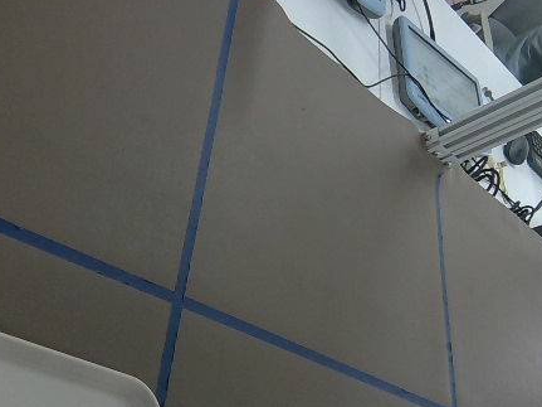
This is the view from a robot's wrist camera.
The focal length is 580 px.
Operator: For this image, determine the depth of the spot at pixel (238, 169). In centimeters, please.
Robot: ~56.5 cm
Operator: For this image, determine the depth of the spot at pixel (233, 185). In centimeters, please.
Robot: ~55.2 cm
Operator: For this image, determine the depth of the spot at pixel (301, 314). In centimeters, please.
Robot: ~55.6 cm
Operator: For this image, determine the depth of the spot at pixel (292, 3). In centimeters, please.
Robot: ~95.6 cm
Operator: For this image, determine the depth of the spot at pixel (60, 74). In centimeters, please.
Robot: ~45.9 cm
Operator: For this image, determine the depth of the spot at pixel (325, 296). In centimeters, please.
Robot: ~59.0 cm
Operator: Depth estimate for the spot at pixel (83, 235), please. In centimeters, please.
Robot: ~42.3 cm
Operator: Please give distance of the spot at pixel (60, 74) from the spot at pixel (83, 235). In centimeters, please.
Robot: ~13.2 cm
